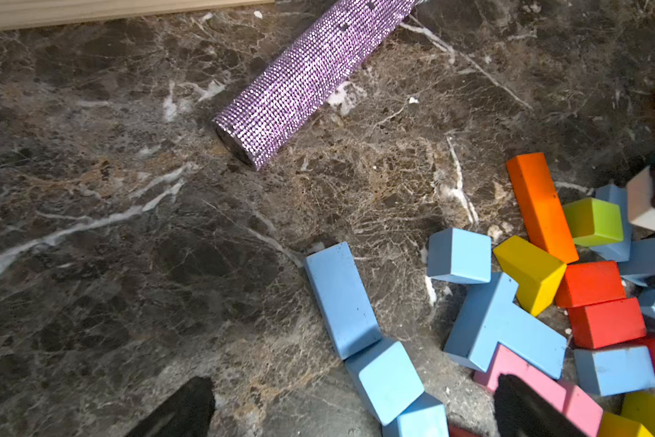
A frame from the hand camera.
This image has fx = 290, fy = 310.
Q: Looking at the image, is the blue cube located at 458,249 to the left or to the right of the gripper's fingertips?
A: right
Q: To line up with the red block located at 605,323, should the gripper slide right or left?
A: right
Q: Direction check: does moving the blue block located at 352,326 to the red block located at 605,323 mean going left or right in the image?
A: right
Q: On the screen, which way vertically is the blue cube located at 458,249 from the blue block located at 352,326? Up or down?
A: up
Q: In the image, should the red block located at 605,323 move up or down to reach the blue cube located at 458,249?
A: up
